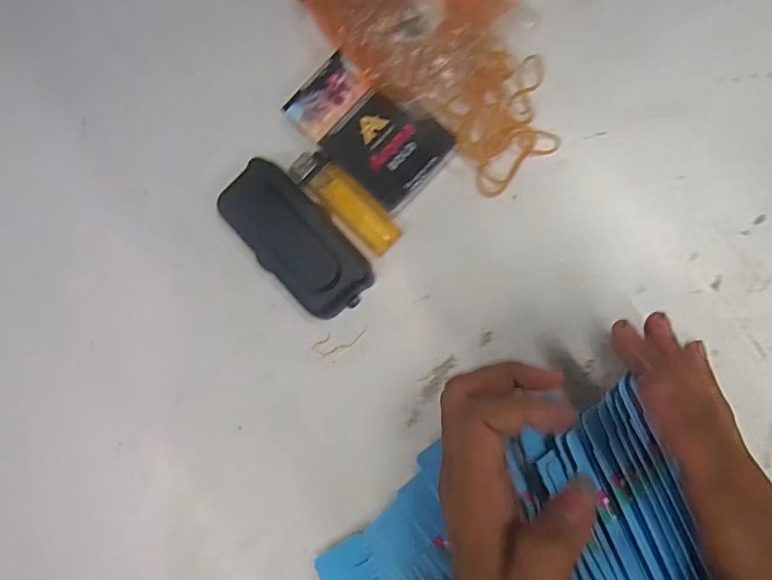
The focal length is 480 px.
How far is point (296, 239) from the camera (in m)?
0.289
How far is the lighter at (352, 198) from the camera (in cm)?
30.7
